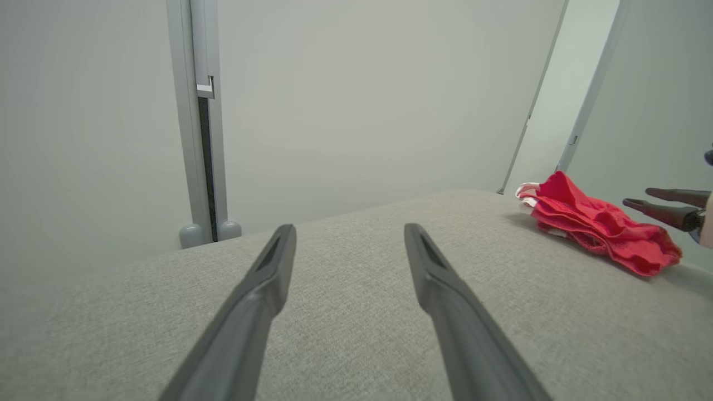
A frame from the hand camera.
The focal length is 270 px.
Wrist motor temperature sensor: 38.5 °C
### Which object lies further away from the lens, the garment seen at column 596, row 228 or the grey post seen at column 200, row 122? Format: JSON
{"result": "grey post"}

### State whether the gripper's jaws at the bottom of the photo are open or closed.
The gripper's jaws are open.

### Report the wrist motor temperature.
38.5 °C

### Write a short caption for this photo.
Gripper above a carpet-like surface

### Determine whether the point at column 204, row 167 is positioned farther from the camera than the point at column 570, row 102. Format: JSON
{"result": false}

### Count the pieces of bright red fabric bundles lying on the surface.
There is one bright red fabric bundle.

### Is the point at column 197, row 37 nearer the camera than the point at column 328, row 187 is? Format: JSON
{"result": true}

